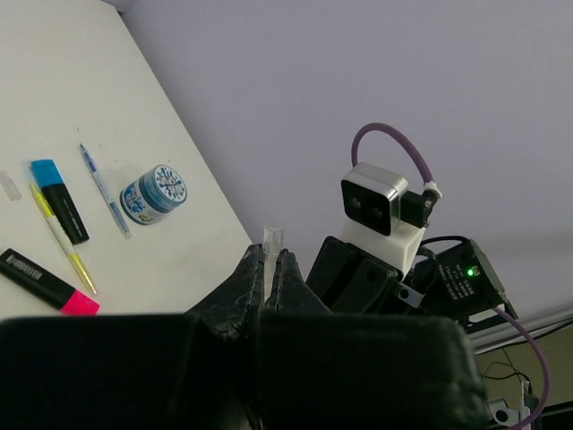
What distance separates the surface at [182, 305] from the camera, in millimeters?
510 mm

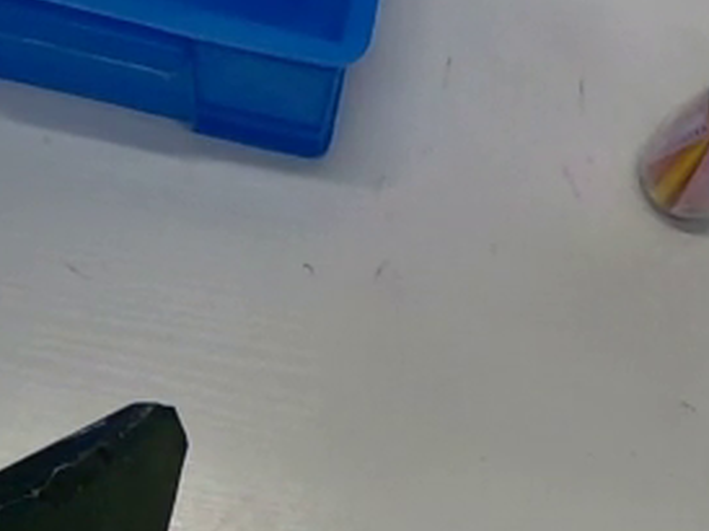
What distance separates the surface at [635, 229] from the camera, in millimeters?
445 mm

